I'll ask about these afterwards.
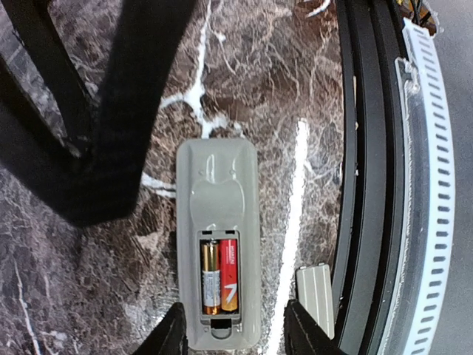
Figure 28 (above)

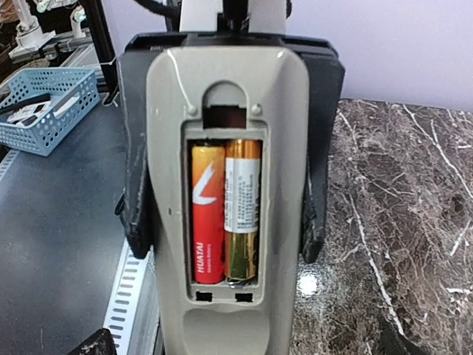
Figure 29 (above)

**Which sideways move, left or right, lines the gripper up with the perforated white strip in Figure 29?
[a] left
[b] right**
[a]

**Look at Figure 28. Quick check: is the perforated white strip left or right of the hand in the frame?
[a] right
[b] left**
[a]

